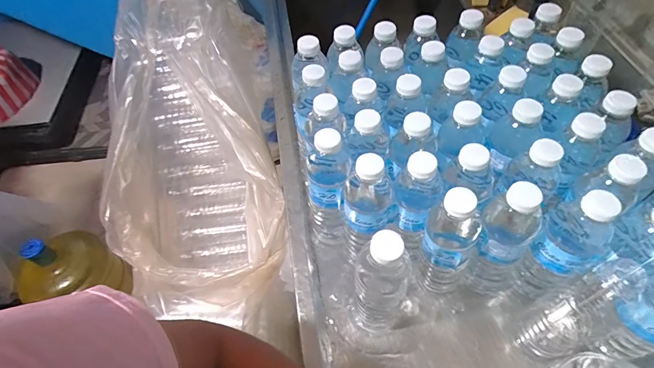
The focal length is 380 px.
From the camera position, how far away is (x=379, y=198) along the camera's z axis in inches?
17.87

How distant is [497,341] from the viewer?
503mm

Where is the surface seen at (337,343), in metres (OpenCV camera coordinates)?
(0.014, 0.212, 0.507)

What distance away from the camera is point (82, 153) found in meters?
1.94

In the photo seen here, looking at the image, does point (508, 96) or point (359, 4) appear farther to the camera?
point (359, 4)

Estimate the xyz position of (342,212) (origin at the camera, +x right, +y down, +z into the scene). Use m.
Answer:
(0.021, 0.038, 0.515)

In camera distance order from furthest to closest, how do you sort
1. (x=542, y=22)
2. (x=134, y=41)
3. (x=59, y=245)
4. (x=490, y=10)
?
(x=59, y=245)
(x=490, y=10)
(x=134, y=41)
(x=542, y=22)

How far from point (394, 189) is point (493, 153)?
5.84 inches

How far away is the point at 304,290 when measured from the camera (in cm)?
54.7

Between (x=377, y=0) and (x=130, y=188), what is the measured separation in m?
0.82

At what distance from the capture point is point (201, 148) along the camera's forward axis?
99.8 centimetres

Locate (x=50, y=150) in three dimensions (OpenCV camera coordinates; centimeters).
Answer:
(-142.2, -17.3, 195.3)

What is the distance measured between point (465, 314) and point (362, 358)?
0.510 feet

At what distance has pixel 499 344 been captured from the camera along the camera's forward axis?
1.641 feet

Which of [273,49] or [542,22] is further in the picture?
[273,49]

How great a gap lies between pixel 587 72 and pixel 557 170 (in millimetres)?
148

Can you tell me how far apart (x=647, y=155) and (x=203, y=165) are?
82.5 cm

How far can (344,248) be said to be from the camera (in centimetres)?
58.8

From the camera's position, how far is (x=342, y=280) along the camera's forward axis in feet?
1.82

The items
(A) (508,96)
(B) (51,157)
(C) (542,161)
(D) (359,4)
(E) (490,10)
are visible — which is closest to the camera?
(C) (542,161)

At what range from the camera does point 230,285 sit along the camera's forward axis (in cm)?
70.3

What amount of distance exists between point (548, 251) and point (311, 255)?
31.2 cm

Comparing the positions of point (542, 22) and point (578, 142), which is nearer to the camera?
point (578, 142)
